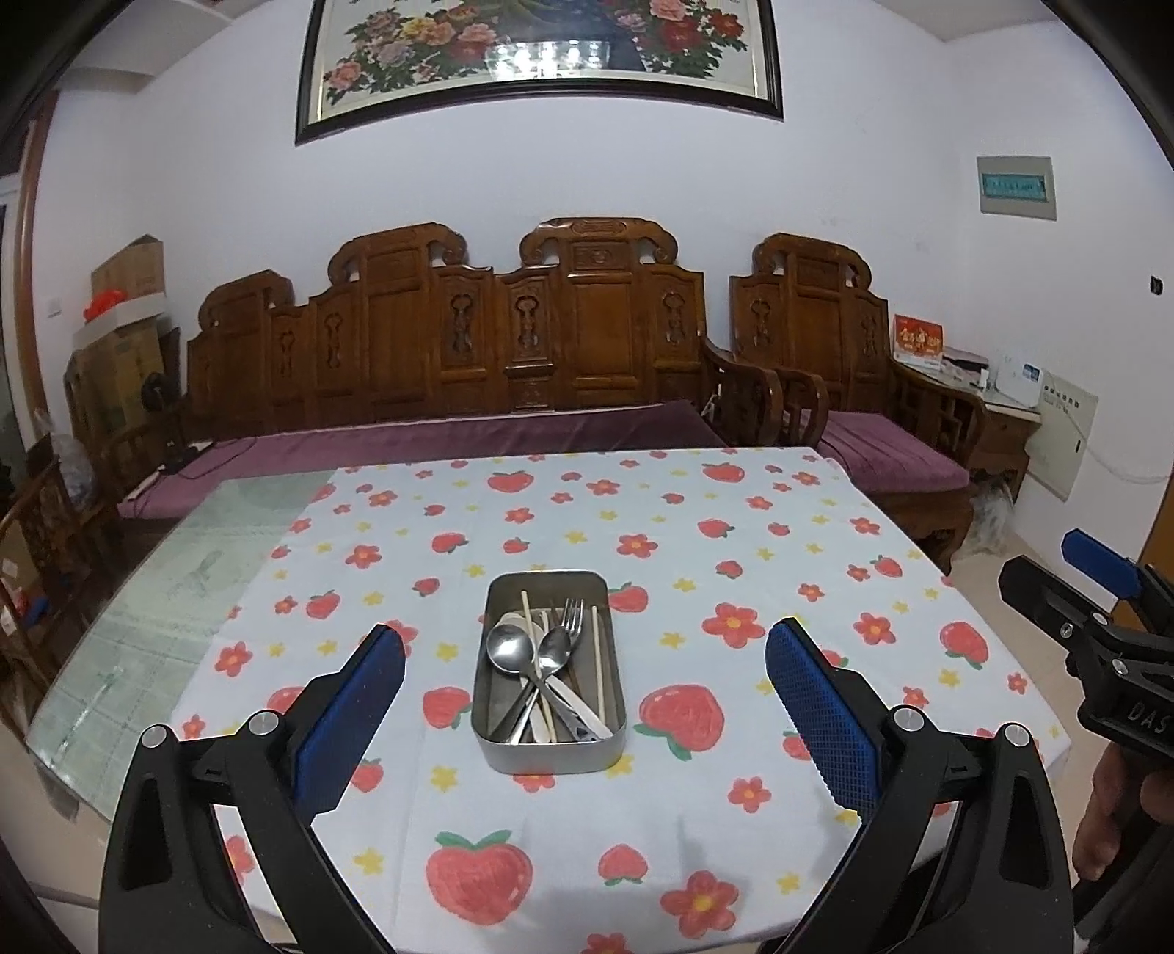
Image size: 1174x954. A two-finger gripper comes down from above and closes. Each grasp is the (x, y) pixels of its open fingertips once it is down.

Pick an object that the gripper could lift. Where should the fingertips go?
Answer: [[550, 740], [560, 784]]

